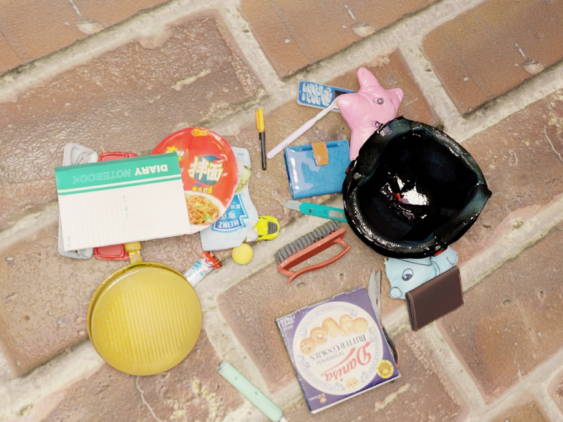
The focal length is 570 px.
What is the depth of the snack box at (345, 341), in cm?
105.6
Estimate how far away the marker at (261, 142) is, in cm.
112.1
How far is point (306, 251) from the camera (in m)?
1.046
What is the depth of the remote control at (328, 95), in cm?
115.7
